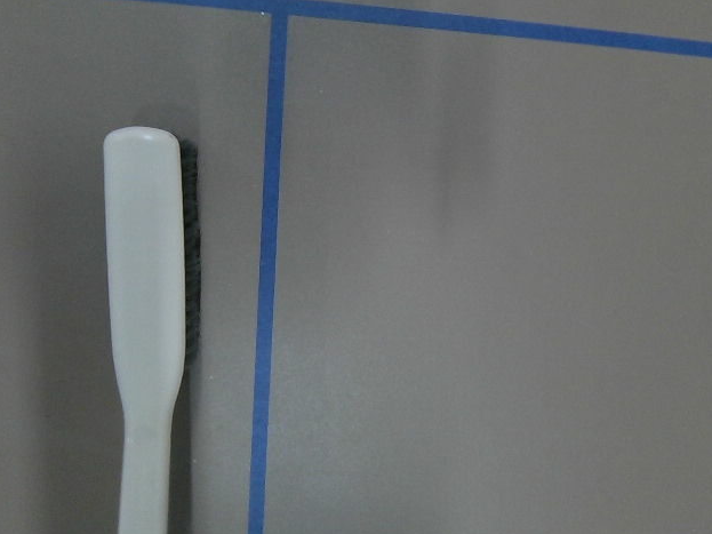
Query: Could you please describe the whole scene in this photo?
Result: A white brush with dark bristles lies on its side on a plain grey surface, with its handle running out of the bottom of the view. Blue lines cross the surface, one along the top and one running down beside the brush. The area to the right is empty.
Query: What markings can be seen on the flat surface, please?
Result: Straight blue lines meeting in a T shape.
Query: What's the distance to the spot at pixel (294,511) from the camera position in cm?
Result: about 35.0 cm
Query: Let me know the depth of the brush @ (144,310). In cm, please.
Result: about 29.1 cm
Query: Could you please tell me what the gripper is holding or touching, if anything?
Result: Nothing that can be seen; no gripper is in view.
